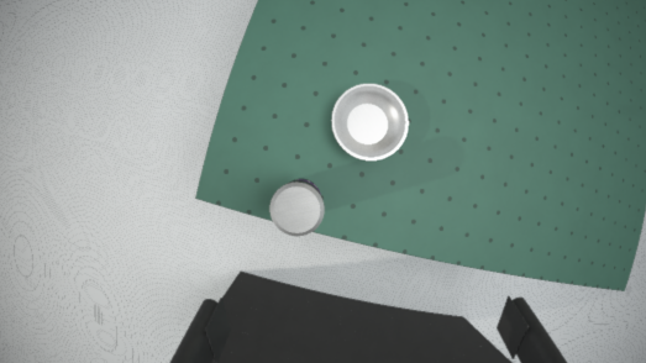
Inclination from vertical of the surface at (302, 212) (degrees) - 90°
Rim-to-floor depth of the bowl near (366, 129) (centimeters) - 2.4 cm
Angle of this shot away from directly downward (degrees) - 3°
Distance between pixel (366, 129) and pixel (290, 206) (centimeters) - 18.5 cm
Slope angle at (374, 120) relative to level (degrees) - 0°
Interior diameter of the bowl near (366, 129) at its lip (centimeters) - 9.6 cm
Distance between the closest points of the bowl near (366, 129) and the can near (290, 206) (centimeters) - 5.9 cm
